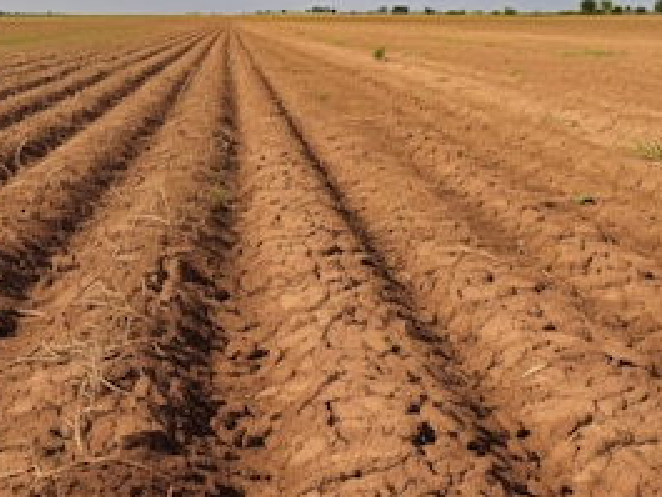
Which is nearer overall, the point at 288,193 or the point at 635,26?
the point at 288,193

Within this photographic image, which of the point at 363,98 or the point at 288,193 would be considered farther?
the point at 363,98

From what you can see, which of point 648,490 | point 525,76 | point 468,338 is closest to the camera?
point 648,490

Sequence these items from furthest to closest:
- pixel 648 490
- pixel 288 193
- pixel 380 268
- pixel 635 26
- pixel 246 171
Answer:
1. pixel 635 26
2. pixel 246 171
3. pixel 288 193
4. pixel 380 268
5. pixel 648 490

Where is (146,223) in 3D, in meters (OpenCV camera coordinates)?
(-1.52, -0.20, 7.42)

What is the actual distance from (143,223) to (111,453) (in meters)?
3.87

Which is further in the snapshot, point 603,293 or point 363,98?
point 363,98

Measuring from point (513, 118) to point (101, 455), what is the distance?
490 inches

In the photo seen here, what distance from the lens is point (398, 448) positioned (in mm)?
3930

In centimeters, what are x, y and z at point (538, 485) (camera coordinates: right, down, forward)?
(81, 94, 389)

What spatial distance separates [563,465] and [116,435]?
6.14ft

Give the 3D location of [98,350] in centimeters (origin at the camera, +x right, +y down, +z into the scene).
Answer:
(-120, 53, 467)

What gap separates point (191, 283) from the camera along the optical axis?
616 centimetres

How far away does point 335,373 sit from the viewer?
470cm

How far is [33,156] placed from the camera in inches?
430

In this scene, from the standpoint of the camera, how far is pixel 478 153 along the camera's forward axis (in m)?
11.9

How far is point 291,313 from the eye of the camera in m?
5.68

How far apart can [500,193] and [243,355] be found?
15.2 ft

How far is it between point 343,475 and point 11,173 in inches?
285

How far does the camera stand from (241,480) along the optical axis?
3830 mm

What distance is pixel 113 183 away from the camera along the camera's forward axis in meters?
9.43

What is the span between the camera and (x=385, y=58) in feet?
98.3

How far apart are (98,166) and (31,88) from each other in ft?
33.3
